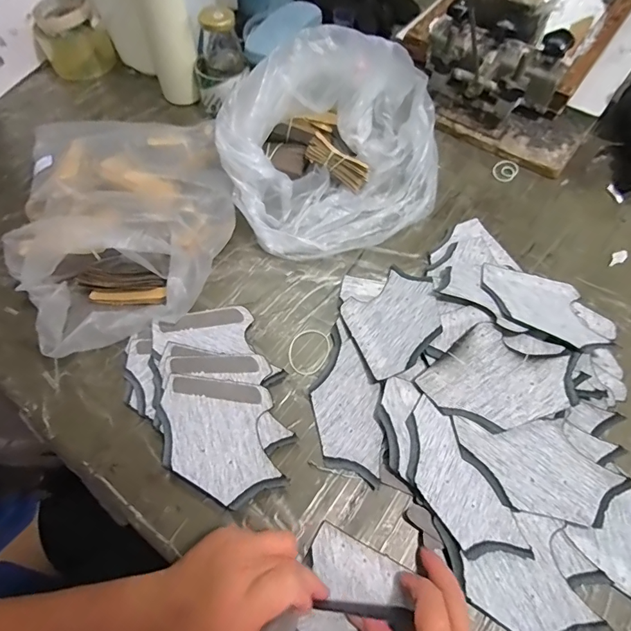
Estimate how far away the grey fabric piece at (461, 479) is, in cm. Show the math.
Endpoints: (422, 395), (523, 548)
Actual size ≈ 16.4 cm
Size in pixels = √((523 − 422)² + (548 − 395)²) = 183 px
Focal length ≈ 410 px
Depth = focal length × actual size / size in pixels = 410 × 16.4 / 183 = 36.7 cm
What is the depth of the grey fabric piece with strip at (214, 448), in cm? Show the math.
Endpoints: (226, 381), (226, 506)
Actual size ≈ 11.8 cm
Size in pixels = 506 − 381 = 125 px
Depth = focal length × actual size / size in pixels = 410 × 11.8 / 125 = 38.7 cm
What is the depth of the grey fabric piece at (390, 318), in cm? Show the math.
Endpoints: (341, 295), (384, 379)
Actual size ≈ 10.3 cm
Size in pixels = √((384 − 341)² + (379 − 295)²) = 94 px
Depth = focal length × actual size / size in pixels = 410 × 10.3 / 94 = 44.9 cm
